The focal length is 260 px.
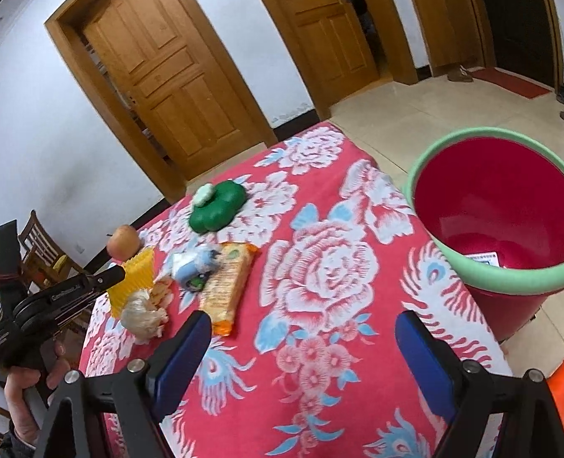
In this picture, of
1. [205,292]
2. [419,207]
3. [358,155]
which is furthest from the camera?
[358,155]

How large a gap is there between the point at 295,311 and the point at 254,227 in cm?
13.6

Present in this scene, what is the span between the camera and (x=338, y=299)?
194 mm

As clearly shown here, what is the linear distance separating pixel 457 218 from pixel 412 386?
12.66 inches

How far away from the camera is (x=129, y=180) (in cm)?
175.0

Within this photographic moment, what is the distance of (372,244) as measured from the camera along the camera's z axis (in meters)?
0.215

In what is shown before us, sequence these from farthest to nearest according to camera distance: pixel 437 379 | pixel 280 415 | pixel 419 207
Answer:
pixel 419 207, pixel 280 415, pixel 437 379

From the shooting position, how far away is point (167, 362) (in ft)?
0.241

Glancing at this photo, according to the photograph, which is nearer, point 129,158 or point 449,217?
point 449,217

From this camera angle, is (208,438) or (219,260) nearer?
(208,438)

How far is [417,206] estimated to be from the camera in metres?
0.268

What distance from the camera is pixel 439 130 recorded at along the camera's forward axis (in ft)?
3.816

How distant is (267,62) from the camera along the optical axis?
4.880 ft

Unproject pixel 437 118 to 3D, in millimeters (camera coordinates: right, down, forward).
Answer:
(922, -686, 1247)

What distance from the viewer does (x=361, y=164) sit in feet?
0.961

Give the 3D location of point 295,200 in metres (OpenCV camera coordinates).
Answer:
(0.016, -0.035, 0.312)

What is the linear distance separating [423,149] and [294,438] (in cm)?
133.2

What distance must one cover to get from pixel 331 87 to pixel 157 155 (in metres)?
1.555

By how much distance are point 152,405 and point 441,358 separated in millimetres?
96

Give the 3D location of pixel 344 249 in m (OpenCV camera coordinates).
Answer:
(0.056, 0.018, 0.226)

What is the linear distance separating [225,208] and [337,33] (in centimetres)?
221.3

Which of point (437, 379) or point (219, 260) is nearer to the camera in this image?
point (437, 379)

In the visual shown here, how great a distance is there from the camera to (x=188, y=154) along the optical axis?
206.6 centimetres
